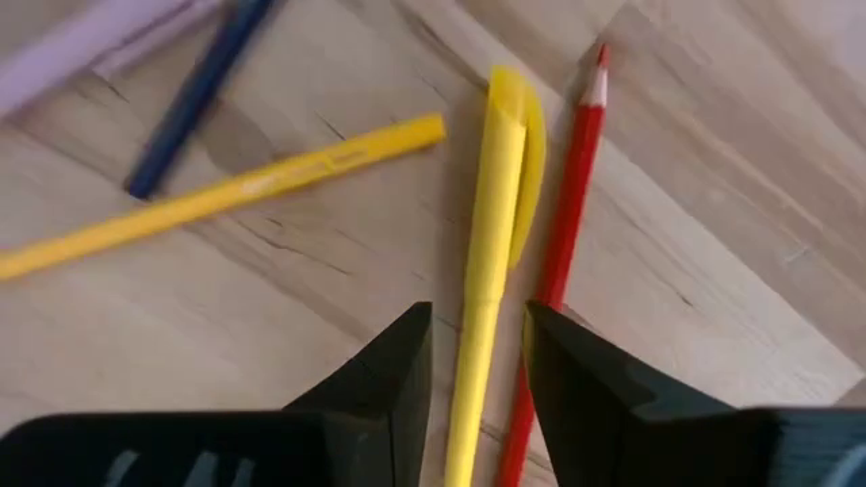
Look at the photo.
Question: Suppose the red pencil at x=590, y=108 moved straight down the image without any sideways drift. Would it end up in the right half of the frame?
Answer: yes

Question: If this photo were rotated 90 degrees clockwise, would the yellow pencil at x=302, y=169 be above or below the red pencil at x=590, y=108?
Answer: above

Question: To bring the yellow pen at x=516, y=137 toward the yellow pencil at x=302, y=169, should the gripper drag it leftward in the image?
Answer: yes

